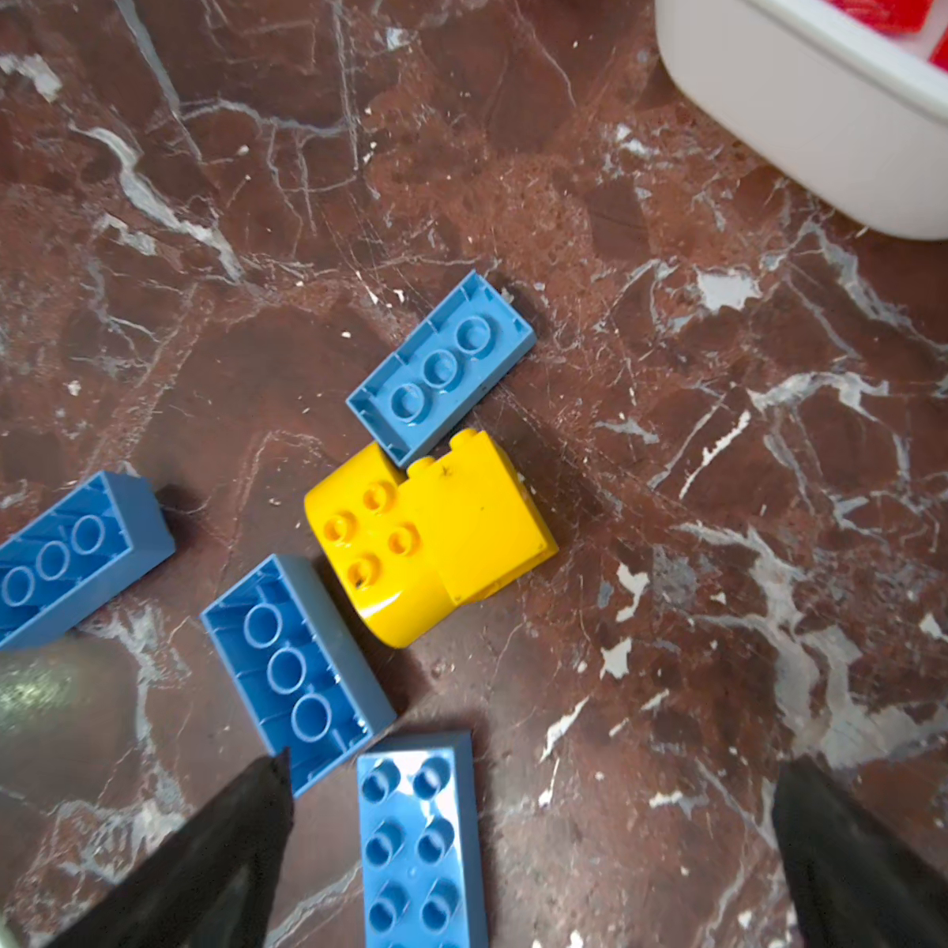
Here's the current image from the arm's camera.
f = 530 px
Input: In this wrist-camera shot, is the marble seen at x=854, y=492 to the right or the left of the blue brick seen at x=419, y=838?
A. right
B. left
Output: A
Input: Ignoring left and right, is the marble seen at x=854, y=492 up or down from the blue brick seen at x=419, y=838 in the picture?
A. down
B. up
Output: B
